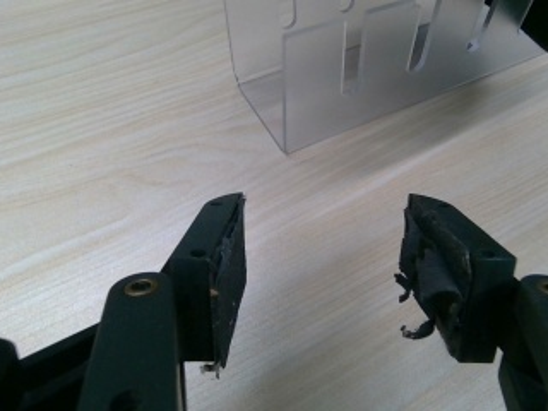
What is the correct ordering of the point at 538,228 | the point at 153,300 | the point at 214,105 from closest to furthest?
the point at 153,300 < the point at 538,228 < the point at 214,105

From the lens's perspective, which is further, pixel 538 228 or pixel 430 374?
pixel 538 228

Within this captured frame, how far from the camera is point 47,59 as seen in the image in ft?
0.843

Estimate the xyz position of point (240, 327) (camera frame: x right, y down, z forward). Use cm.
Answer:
(-1.4, 5.1, 15.7)

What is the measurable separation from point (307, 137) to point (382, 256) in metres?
0.075

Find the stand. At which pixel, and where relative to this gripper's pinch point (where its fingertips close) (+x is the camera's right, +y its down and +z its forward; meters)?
[360, 77], offset (0.027, -0.070, 0.068)

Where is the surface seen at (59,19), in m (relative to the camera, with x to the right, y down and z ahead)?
(-0.157, -0.136, 0.280)

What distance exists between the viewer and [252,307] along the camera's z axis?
0.161m

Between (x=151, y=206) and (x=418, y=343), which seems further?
(x=151, y=206)

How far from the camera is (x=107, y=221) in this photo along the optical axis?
0.187 meters

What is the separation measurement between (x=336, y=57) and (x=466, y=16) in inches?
2.93

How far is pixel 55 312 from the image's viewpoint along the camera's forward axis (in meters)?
0.163

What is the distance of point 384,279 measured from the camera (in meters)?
0.166

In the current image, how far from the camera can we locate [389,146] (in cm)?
21.0

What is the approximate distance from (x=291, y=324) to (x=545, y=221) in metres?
0.138

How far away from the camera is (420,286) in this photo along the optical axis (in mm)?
88

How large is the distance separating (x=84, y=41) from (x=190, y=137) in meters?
0.122

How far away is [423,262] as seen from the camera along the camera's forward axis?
0.292 ft
